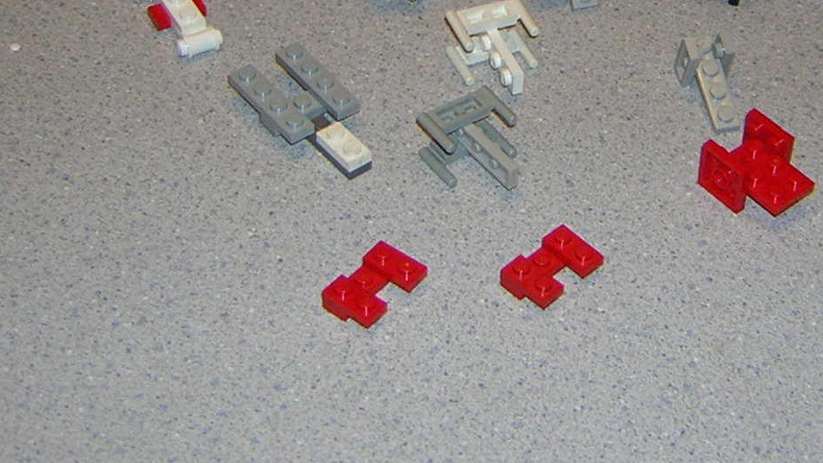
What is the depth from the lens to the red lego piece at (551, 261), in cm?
52.5
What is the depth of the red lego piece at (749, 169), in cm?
55.3
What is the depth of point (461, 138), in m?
0.547
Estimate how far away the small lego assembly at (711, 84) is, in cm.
58.2
